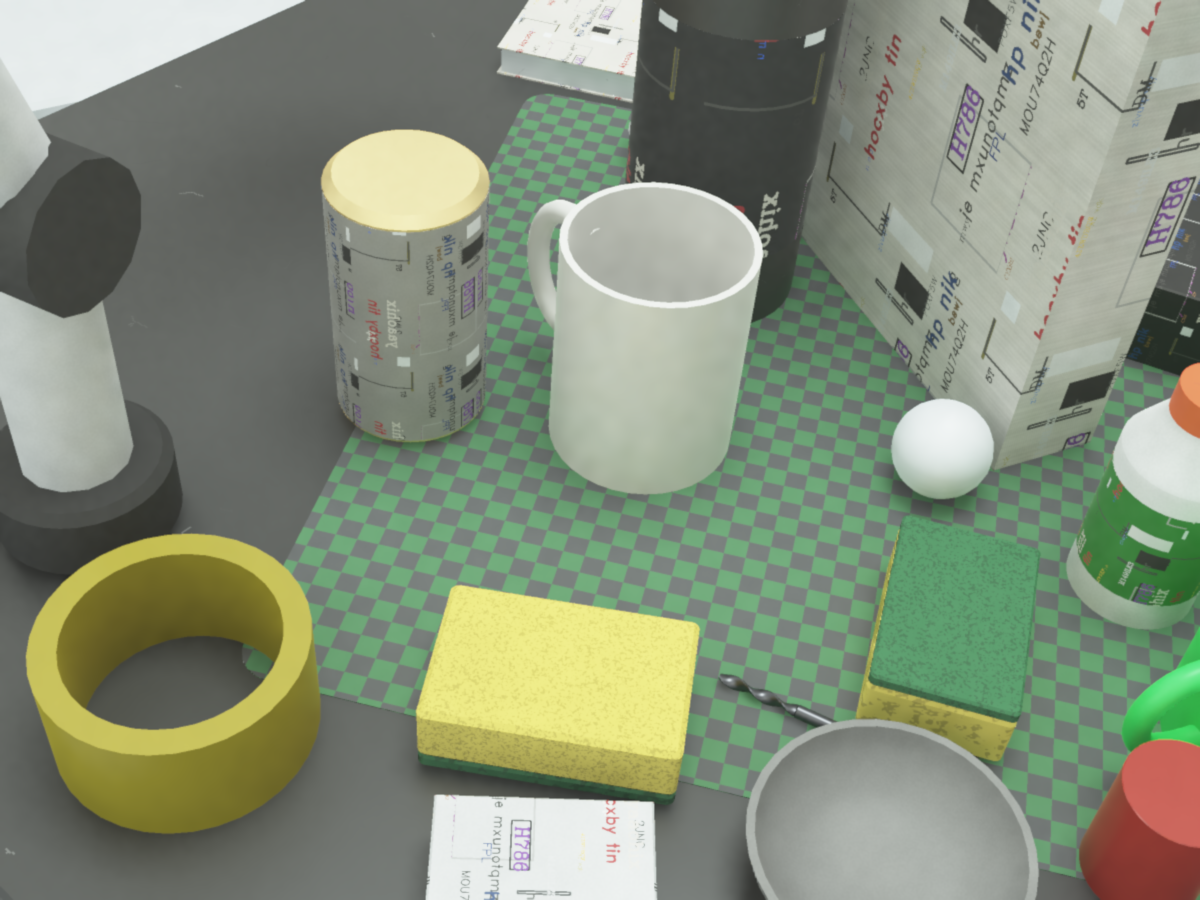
**Question:** Work out how far the surface at (x=927, y=711) is from the camera's viewpoint.
**Answer:** ~21.9 inches

**Question:** At what distance from the camera does the sponge seen at (x=558, y=694) appear?
**Answer:** ~21.1 inches

**Question:** How far from the camera would you say the surface at (x=263, y=322) is?
**Answer:** ~28.1 inches

